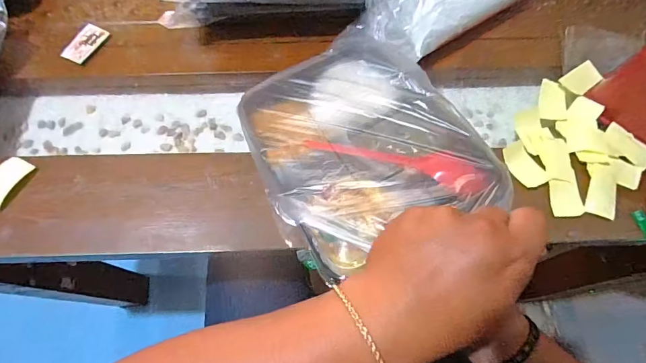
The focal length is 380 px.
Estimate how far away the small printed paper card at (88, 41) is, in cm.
45.7
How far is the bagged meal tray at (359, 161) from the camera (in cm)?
34.9
